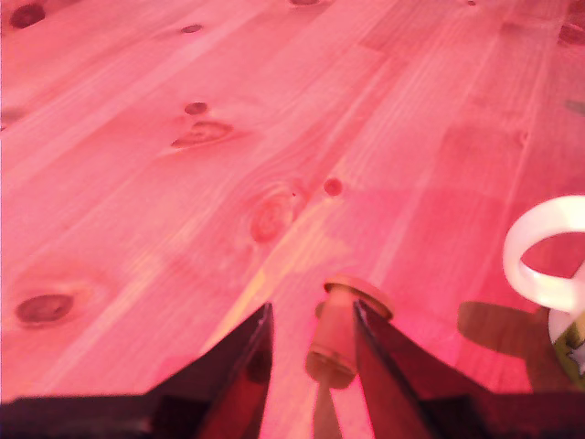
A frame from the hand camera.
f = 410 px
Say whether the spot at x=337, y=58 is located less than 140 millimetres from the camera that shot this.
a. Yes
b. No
b
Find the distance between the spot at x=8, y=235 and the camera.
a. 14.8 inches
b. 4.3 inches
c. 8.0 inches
c
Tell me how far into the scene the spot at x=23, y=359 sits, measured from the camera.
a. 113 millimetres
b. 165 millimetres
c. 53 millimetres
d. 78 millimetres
b
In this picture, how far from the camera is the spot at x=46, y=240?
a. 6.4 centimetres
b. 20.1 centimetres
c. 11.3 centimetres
b
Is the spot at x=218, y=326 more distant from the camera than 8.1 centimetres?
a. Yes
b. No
a
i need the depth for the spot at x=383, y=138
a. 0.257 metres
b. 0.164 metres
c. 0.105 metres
a
